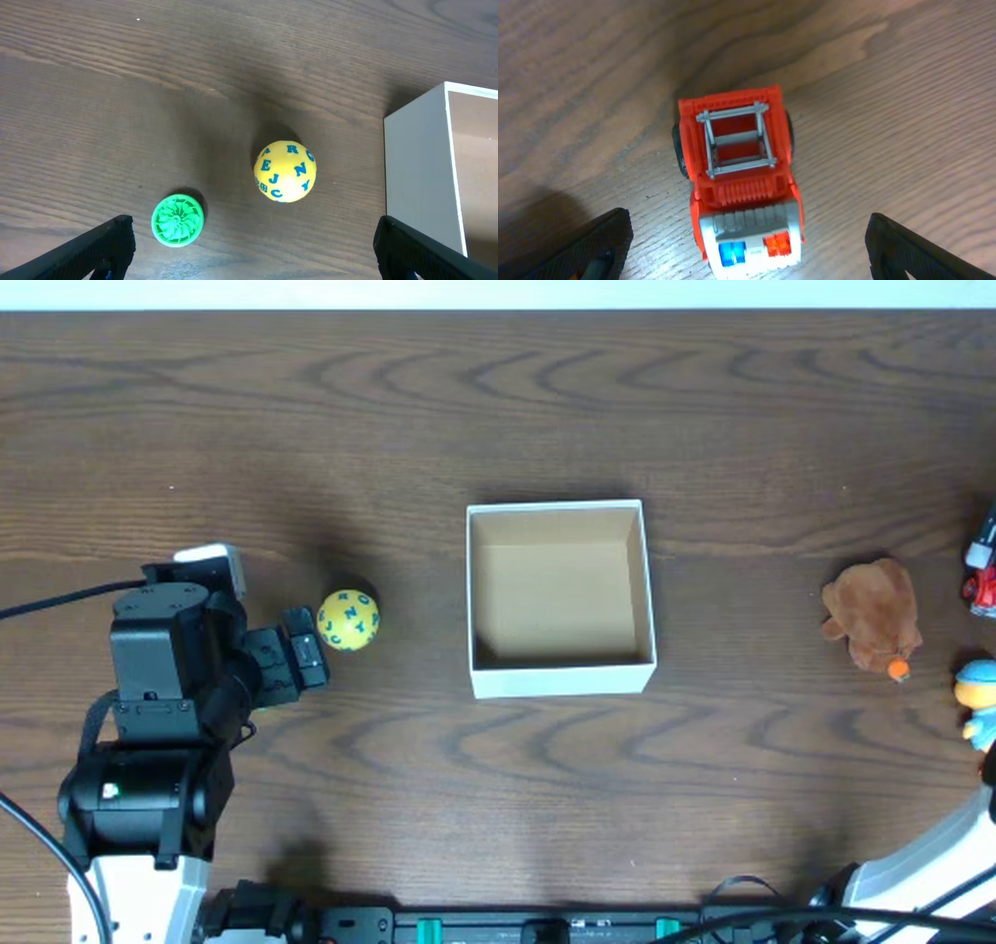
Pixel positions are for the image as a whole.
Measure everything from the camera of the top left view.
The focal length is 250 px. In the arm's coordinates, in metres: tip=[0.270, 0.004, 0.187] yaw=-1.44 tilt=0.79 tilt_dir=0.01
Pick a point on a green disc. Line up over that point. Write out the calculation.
Green disc: at (176, 221)
Spot straight below the gripper: (227, 227)
Gap right in the image ≈ -0.052 m
Gap up in the image ≈ 0.006 m
Image right, in the arm's axes = (cos(yaw), sin(yaw)) = (cos(-1.44), sin(-1.44)) = (0.130, -0.991)
Image up, in the arm's axes = (-sin(yaw), cos(yaw)) = (0.991, 0.130)
Move = gap right * image right + gap up * image up = -0.052 * (0.130, -0.991) + 0.006 * (0.991, 0.130) = (-0.001, 0.052) m
Goal = tip + move = (0.270, 0.004) + (-0.001, 0.052) = (0.269, 0.056) m
Length of the move = sqrt((-0.001)^2 + 0.052^2) = 0.052 m
Already lined up (within 0.02 m)? 0.052 >= 0.02, so no
